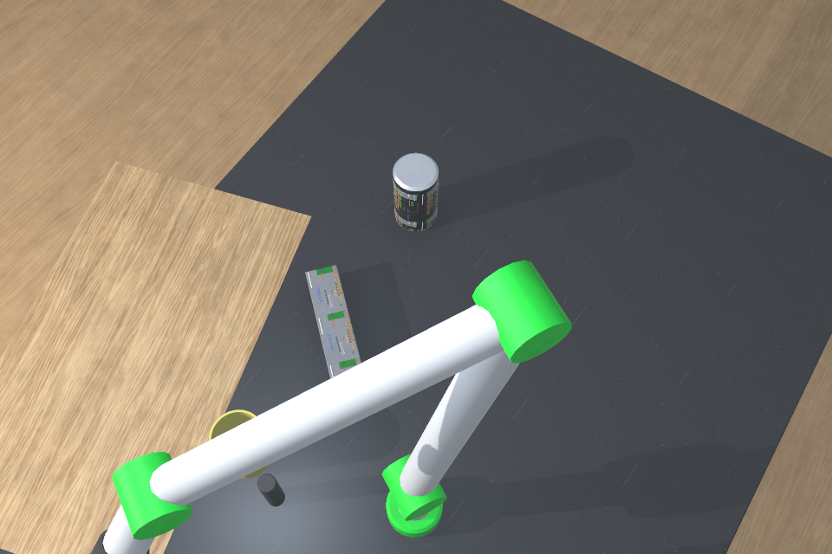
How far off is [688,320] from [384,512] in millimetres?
521

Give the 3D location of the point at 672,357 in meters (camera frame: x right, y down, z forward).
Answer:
(0.369, 0.116, 1.225)

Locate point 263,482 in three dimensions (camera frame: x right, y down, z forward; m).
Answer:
(-0.190, 0.256, 1.062)

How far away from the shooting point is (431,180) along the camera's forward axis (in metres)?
1.218

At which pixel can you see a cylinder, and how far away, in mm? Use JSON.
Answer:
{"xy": [270, 490], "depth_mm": 1058}

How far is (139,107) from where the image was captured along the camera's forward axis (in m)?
2.205

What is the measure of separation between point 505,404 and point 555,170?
40.6 cm

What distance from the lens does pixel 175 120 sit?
2.187m

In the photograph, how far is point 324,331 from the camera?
1.205 metres

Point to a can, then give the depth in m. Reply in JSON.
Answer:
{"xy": [415, 191], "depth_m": 1.216}

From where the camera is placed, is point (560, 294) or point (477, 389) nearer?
point (477, 389)

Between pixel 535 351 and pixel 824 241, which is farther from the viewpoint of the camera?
pixel 824 241

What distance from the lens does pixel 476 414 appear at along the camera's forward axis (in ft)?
2.585

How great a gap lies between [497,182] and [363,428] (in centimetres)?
45.2

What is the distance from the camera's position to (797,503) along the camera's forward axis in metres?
1.747

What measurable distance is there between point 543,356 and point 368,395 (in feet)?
1.880

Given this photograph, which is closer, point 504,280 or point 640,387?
point 504,280

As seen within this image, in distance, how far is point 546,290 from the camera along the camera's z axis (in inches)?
26.14

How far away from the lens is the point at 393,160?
1.380 meters
